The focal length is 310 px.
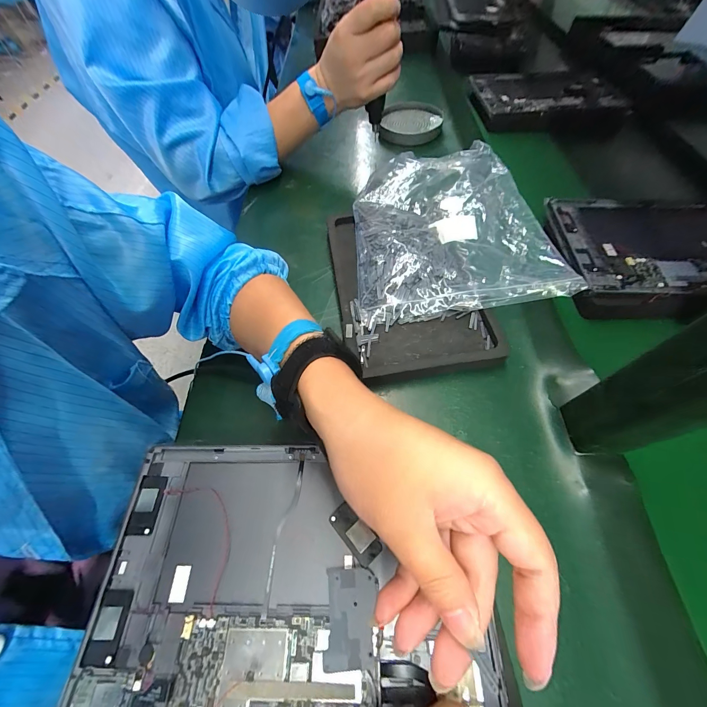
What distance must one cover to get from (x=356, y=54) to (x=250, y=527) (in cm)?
53.5

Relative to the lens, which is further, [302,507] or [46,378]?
[302,507]

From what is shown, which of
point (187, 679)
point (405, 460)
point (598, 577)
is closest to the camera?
point (405, 460)

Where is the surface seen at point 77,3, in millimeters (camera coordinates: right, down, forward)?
(-305, -385, 339)

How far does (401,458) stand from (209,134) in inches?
20.36

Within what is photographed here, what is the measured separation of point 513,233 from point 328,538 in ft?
1.237

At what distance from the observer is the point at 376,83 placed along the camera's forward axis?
1.340ft

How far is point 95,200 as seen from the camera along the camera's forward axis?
0.198 meters

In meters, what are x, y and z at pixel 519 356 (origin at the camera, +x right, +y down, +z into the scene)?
(0.168, 0.003, 0.312)

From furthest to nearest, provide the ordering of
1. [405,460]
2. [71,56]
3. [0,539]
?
[71,56], [0,539], [405,460]

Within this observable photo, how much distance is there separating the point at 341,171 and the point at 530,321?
0.376 metres

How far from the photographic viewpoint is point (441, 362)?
294 mm

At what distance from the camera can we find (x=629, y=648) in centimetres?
20.3

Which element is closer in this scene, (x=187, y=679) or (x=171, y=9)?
(x=187, y=679)

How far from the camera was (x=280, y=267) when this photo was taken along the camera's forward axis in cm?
28.8

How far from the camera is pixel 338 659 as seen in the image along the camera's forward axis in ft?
0.598

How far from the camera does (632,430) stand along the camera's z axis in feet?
0.678

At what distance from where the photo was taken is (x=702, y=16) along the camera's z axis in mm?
512

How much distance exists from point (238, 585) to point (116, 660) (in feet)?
0.251

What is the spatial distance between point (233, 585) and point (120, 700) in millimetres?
77

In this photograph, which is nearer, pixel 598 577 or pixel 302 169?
pixel 598 577

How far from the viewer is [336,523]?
224 mm

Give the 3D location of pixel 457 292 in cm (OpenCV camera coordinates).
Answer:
(10.9, -6.4, 32.4)
